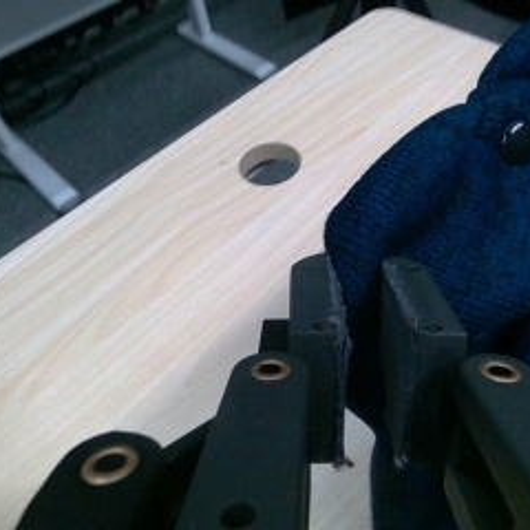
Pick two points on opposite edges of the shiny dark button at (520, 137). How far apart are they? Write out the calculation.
True size ≈ 1.1 cm
Endpoints: (520, 120), (520, 164)
Size in the image = 164 - 120 = 44 px
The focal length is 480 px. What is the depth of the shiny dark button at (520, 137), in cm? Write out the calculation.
Depth = focal length * true size / size in the image = 480 * 1.1 / 44 = 12.0 cm
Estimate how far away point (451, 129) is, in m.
0.10
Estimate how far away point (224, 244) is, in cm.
34.0
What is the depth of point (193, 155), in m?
0.40
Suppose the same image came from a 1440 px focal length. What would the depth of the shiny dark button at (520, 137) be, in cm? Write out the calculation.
Depth = focal length * true size / size in the image = 1440 * 1.1 / 44 = 36.0 cm
